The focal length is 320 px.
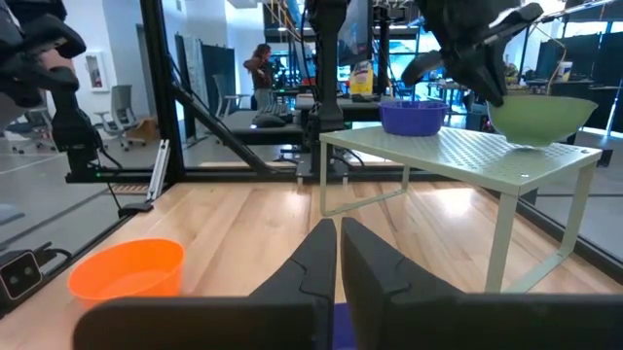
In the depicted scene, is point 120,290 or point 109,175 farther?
point 109,175

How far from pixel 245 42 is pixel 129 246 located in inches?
162.94

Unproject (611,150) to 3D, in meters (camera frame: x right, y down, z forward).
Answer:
(3.340, -0.301, 3.455)

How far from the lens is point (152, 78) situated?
0.693 m

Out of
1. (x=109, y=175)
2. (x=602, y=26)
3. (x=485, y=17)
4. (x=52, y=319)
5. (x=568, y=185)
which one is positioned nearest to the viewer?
(x=52, y=319)

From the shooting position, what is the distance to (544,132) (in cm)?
37.0

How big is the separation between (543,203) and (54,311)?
3.063 metres

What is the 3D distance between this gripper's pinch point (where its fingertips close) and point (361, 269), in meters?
0.032

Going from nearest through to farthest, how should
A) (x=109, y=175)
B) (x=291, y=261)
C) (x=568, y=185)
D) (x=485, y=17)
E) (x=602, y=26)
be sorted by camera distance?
(x=291, y=261) < (x=485, y=17) < (x=109, y=175) < (x=568, y=185) < (x=602, y=26)

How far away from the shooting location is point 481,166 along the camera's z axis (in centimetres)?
34.3

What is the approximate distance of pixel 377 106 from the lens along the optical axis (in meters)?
1.109

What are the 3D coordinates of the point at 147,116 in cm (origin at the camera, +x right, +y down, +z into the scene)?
(-213.9, -80.9, 415.0)

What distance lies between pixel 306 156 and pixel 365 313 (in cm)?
80.7

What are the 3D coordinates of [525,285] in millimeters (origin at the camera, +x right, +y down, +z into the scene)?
(264, 132, 382)

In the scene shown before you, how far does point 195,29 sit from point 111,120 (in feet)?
5.003

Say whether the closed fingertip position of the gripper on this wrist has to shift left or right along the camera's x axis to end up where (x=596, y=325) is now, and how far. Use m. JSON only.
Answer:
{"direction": "right", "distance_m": 0.022}

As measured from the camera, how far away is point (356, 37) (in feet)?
3.832

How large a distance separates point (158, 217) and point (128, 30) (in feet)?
14.621

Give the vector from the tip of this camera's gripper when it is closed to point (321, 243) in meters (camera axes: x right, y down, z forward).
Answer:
(-0.007, -0.001, -0.026)

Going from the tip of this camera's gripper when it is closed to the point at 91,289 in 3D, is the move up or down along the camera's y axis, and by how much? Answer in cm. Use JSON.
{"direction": "down", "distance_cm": 10.8}

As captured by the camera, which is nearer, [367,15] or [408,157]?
[408,157]

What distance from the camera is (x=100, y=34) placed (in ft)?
12.192

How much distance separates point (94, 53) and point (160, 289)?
449.3 cm

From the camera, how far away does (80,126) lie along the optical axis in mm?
731

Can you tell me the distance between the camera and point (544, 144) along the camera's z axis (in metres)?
0.388

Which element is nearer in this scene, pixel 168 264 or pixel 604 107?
pixel 168 264

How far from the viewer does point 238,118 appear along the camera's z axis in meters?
1.302
